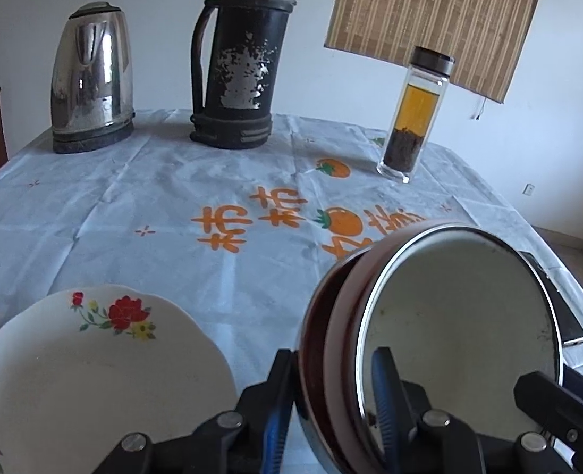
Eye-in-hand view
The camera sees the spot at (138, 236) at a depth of 29.6 cm.
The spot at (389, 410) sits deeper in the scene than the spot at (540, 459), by 3.2 cm.
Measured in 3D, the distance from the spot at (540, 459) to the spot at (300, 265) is 25.7 cm.
